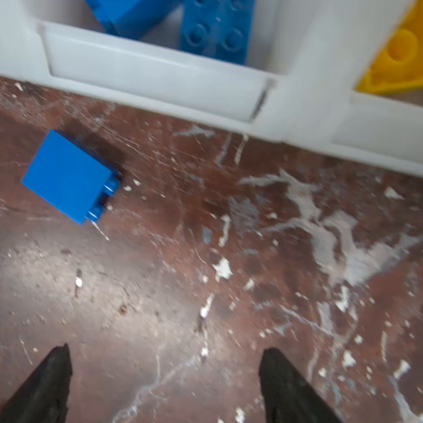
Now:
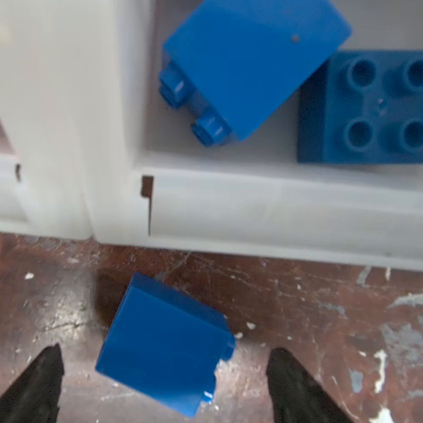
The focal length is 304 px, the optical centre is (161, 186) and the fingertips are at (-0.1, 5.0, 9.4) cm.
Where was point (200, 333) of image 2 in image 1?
[91, 170]
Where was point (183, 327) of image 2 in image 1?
[82, 162]
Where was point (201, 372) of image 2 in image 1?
[88, 197]
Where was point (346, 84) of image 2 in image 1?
[192, 1]
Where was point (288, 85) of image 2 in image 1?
out of view
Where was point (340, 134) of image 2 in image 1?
[185, 32]
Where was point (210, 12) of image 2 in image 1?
out of view
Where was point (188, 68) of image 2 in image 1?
out of view
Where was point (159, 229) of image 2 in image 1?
[57, 70]
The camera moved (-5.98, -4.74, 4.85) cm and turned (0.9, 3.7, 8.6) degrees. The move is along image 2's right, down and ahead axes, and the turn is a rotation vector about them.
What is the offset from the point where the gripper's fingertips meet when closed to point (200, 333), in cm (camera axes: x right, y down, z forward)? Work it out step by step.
Same point in image 1: (91, 170)
Lens distortion: small
Without the rotation = (91, 170) rotated by (-0.9, -3.7, -8.6) degrees = (69, 187)
Parallax in y = 187 - 333 = -146 px
Pixels from centre = 187 - 186 = 1 px
Depth = (focal length × move down - pixels from centre × move ahead) / parallax = (304 × (-4.74) - 1 × 4.85) / (-146) = (-1440.96 - 4.85) / (-146) = -1445.81 / (-146) = 9.9 cm
Right of the camera ≈ 1.3 cm
Down from the camera ≈ 4.5 cm
From the fingertips = (right, down, depth) - fingertips = (1.3, 4.5, 9.9) - (-0.1, 5.0, 9.4) = (1.4, -0.5, 0.5) cm
Between the fingers? maybe
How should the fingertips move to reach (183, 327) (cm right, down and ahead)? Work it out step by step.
Same point in image 1: (82, 162)
Lens distortion: small, but non-square pixels can throw off triangulation
Depth by eye ≈ 10.4 cm
Right of the camera ≈ 0.7 cm
Down from the camera ≈ 4.5 cm
From the fingertips = (right, down, depth) - fingertips = (0.7, 4.5, 10.4) - (-0.1, 5.0, 9.4) = (0.8, -0.5, 1.0) cm
Between the fingers? maybe
